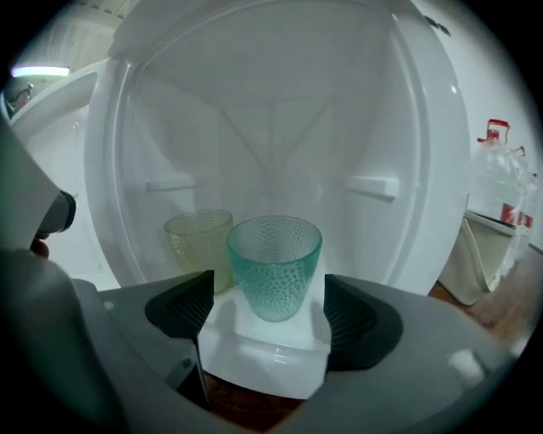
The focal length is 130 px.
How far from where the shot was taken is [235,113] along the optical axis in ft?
0.636

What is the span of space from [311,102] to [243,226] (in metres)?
0.213

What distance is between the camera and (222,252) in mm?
146

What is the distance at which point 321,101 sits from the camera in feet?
0.498

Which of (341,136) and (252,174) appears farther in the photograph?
(252,174)

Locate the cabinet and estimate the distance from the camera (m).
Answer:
(271,127), 0.193 m

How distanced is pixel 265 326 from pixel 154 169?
0.771ft

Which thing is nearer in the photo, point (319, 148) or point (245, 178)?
point (319, 148)

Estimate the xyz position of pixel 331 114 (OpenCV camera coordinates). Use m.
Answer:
(0.090, -0.151, 0.154)

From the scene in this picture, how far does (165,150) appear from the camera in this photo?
5.08 inches

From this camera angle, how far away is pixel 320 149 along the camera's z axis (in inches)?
7.12

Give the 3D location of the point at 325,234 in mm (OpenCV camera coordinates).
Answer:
(93, 34, 210)

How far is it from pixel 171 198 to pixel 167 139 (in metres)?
0.082

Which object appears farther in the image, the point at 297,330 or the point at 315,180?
the point at 315,180

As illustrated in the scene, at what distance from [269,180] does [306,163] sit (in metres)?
0.070

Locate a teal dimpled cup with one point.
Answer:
(275, 263)

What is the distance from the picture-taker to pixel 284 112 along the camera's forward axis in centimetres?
17.8

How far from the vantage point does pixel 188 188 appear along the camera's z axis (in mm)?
177
